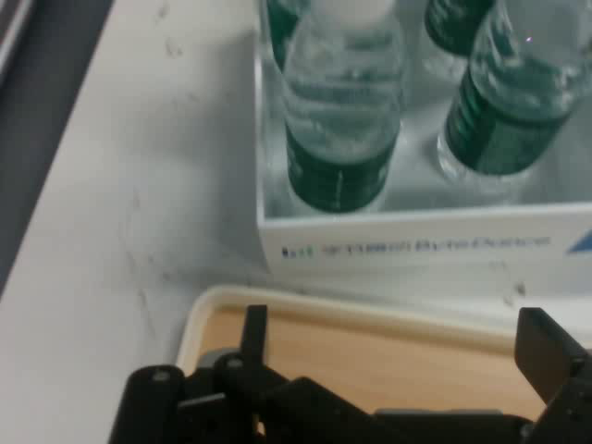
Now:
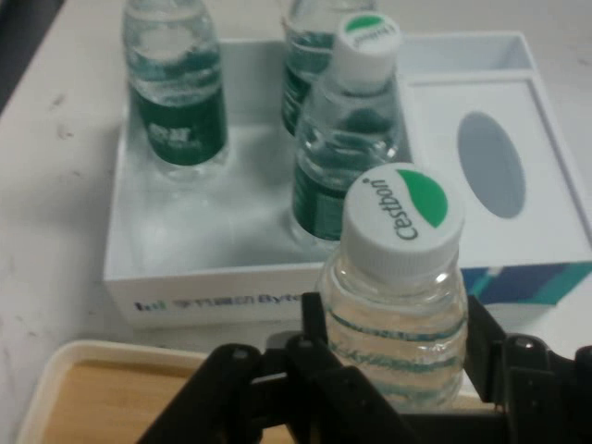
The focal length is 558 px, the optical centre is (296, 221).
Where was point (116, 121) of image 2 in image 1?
[230, 34]
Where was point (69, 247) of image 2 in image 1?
[194, 181]
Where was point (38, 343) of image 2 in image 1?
[173, 285]
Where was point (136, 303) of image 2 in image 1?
[283, 249]
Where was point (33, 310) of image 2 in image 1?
[164, 250]
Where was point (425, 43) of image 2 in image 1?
out of view
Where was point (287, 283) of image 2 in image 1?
[456, 230]
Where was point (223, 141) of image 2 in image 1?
hidden
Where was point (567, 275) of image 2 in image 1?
out of view
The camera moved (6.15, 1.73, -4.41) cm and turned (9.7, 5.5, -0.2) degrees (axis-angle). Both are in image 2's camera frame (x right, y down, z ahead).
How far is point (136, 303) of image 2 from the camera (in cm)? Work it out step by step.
Same point in image 1: (283, 249)
Lens distortion: small
With the camera's turn undone = (283, 249) rotated by (-9.7, -5.5, 0.2) degrees = (228, 346)
Shift in x = 228 - 136 = 92 px
Pixels from centre = 228 - 296 = -68 px
Depth = (focal length · move right - pixels from centre · move ahead) / shift = (558 · 6.15 - (-68) · (-4.41)) / 92 = (3431.7 - 299.88) / 92 = 3131.82 / 92 = 34.0 cm
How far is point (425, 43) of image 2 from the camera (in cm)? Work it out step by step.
Same point in image 1: out of view, so can't triangulate
Estimated depth ≈ 43.9 cm
